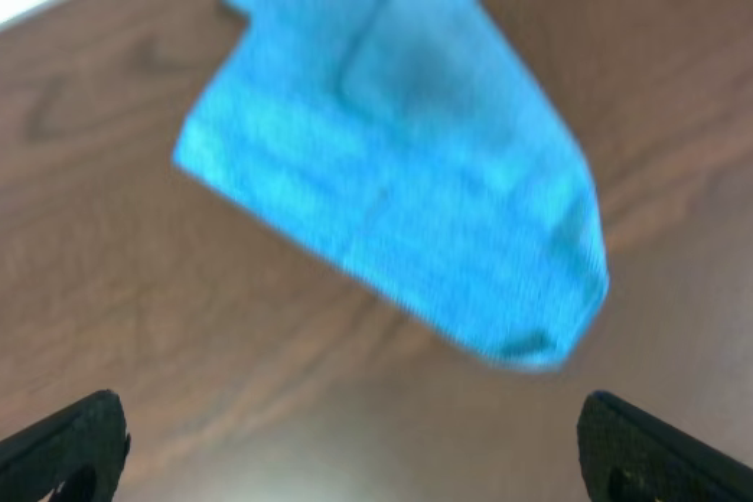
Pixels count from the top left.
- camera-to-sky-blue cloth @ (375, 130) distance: 312 mm
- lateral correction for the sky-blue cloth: right
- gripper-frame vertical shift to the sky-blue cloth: up by 19 mm
